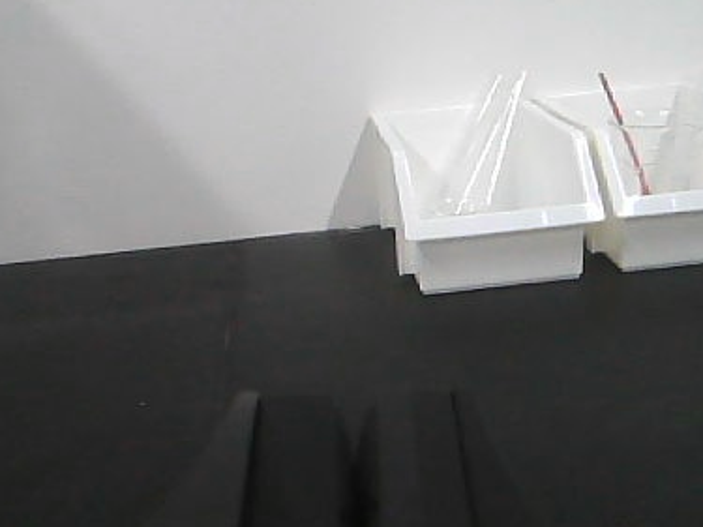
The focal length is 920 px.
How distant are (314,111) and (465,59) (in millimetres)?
153

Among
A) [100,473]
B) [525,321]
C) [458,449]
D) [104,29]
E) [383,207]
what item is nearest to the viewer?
[458,449]

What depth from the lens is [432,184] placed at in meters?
0.882

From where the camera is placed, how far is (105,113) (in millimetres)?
858

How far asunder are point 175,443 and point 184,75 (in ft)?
1.396

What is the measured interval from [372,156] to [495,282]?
231mm

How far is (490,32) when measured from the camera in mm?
865

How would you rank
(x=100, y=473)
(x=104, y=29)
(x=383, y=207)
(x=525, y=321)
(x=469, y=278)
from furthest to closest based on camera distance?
(x=383, y=207)
(x=104, y=29)
(x=469, y=278)
(x=525, y=321)
(x=100, y=473)

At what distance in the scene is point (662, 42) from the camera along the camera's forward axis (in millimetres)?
883

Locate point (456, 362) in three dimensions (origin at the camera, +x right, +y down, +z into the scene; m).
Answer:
(0.068, 0.064, 0.601)

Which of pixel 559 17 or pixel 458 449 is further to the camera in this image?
pixel 559 17

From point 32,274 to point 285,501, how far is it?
812 mm

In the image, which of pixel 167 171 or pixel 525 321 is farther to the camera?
pixel 167 171

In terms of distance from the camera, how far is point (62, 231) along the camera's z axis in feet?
2.919

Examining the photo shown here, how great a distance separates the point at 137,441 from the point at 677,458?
0.296m

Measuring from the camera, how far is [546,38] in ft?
2.858

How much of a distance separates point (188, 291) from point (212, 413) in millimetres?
226

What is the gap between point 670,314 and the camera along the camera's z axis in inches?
25.44

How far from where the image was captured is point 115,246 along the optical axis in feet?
2.949

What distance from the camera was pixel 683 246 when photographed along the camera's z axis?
724 millimetres

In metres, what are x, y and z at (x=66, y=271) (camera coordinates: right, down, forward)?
(-0.261, 0.007, 0.852)

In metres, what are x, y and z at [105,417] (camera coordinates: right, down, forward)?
(-0.150, 0.094, 0.573)

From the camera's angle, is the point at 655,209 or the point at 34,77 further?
the point at 34,77
